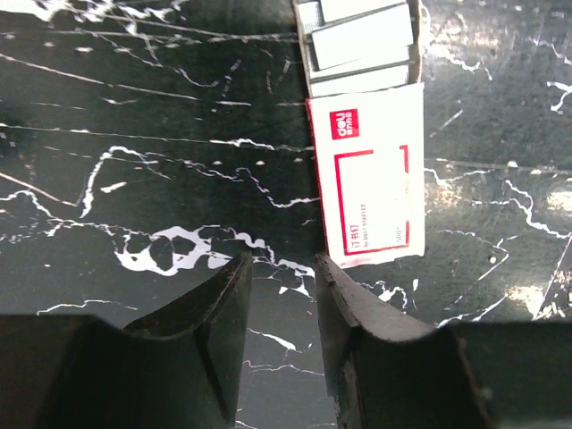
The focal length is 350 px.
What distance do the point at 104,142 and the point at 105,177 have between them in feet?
0.048

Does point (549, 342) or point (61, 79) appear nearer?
point (549, 342)

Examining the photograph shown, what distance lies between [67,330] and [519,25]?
0.154 m

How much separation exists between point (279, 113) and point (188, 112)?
0.114ft

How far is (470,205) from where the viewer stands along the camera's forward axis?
147mm

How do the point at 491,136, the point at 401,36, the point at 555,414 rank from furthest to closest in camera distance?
1. the point at 491,136
2. the point at 401,36
3. the point at 555,414

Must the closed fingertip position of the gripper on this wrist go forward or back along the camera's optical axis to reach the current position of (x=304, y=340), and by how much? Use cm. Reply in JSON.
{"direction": "forward", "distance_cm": 2.8}

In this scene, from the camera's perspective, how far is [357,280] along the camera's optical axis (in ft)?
0.533

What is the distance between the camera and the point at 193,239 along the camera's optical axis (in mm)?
154

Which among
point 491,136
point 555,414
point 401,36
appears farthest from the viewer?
point 491,136

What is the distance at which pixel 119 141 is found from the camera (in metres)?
0.137

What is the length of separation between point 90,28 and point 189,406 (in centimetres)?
12.7

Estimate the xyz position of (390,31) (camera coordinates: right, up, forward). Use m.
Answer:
(0.034, 0.061, 0.113)

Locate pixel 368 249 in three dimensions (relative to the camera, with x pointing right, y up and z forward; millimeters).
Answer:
(33, -13, 142)

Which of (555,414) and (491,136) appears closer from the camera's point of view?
(555,414)

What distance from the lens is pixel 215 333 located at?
0.080m

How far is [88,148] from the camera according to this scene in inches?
5.45

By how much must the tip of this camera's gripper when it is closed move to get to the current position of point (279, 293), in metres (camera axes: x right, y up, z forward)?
(-0.002, -0.017, 0.017)

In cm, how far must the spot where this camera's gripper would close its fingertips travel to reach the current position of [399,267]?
5.4

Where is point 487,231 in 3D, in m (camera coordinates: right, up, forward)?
(0.088, -0.006, 0.151)

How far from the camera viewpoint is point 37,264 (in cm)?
16.1

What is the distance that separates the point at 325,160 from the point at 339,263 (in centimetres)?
4.4

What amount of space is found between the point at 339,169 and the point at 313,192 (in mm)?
20

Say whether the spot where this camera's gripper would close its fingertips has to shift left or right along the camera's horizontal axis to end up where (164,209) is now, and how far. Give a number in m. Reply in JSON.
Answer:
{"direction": "left", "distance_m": 0.051}

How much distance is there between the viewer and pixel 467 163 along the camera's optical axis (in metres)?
0.139

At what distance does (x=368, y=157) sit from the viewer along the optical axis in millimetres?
127
